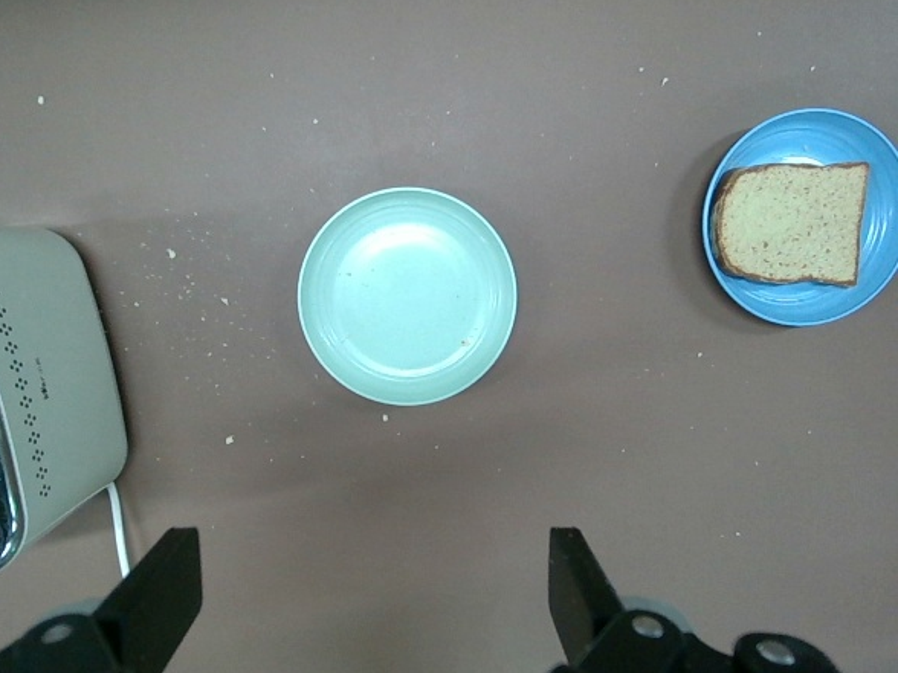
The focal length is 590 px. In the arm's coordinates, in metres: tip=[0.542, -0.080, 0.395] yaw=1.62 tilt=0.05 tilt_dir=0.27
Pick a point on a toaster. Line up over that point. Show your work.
Toaster: pixel (23, 438)
Where the gripper would land: (399, 325)
Error right in the image: about -0.258 m
Error up in the image: about -0.048 m
Image right, in the arm's axes = (cos(yaw), sin(yaw)) = (cos(1.62), sin(1.62)) = (-0.049, 0.999)
Image up, in the arm's axes = (-sin(yaw), cos(yaw)) = (-0.999, -0.049)
Move = error right * image right + error up * image up = -0.258 * (-0.049, 0.999) + (-0.048) * (-0.999, -0.049) = (0.061, -0.255) m
New position = tip + move = (0.542, -0.080) + (0.061, -0.255) = (0.603, -0.335) m
Distance to move = sqrt(0.061^2 + (-0.255)^2) = 0.262 m
Already lined up (within 0.02 m)? 0.262 >= 0.02, so no
